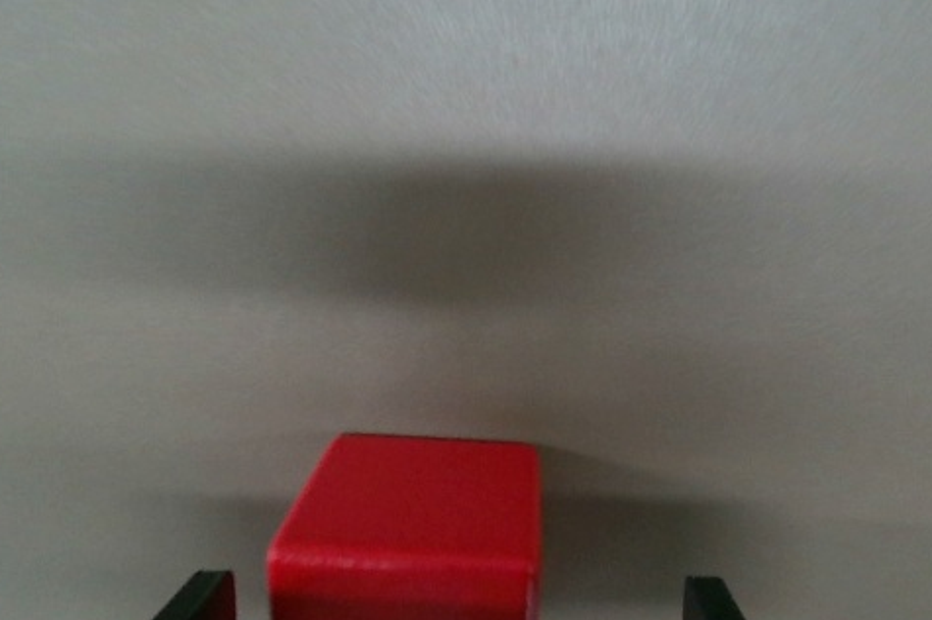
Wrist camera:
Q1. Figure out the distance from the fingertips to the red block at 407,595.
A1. The fingertips are 3.5 centimeters from the red block at 407,595.

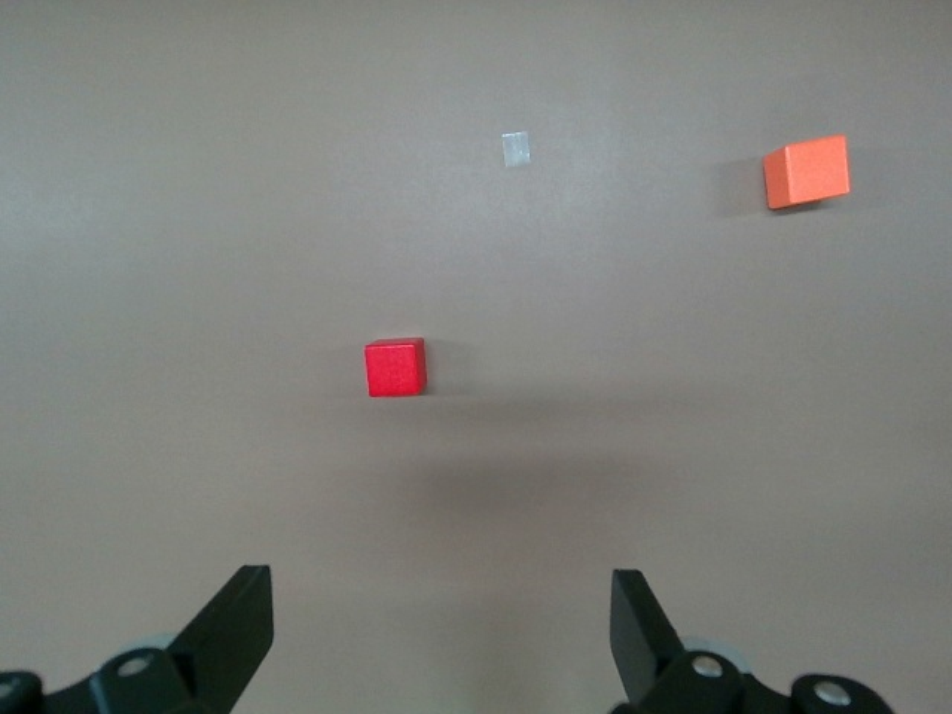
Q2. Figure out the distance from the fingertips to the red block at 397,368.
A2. The fingertips are 38.5 centimeters from the red block at 397,368.

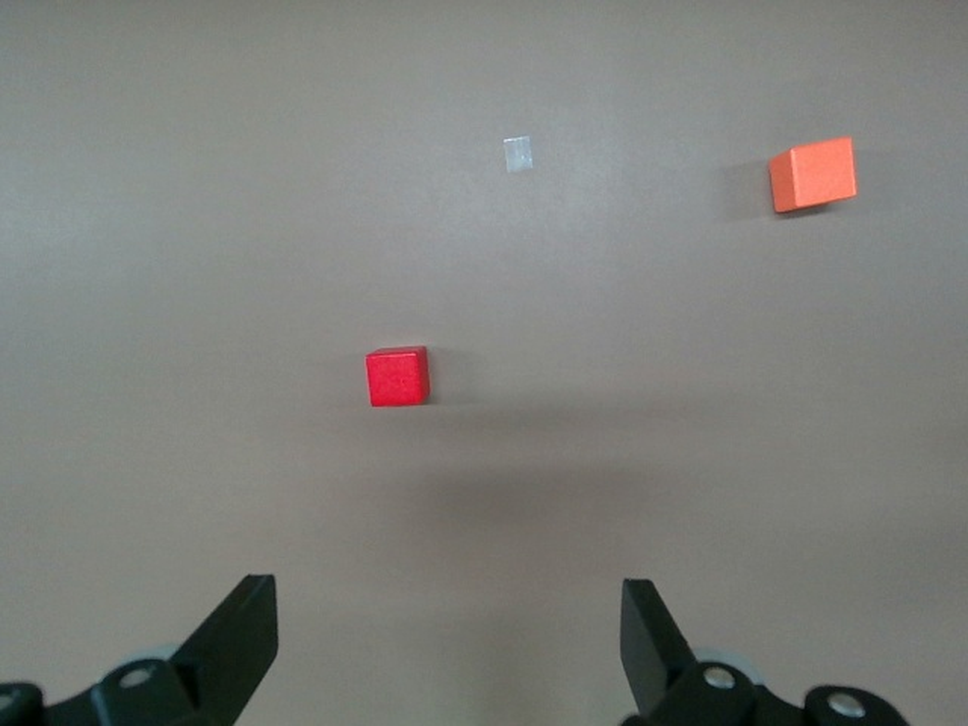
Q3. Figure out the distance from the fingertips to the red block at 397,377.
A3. The fingertips are 38.7 centimeters from the red block at 397,377.

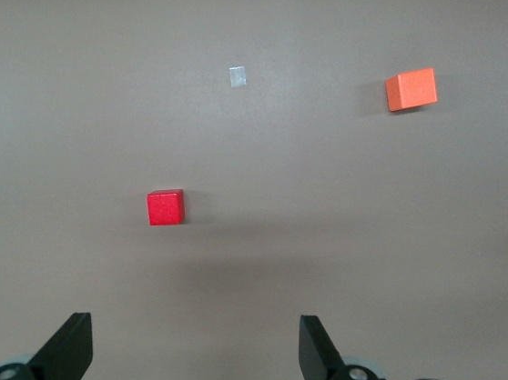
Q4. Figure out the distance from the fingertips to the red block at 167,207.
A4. The fingertips are 38.9 centimeters from the red block at 167,207.

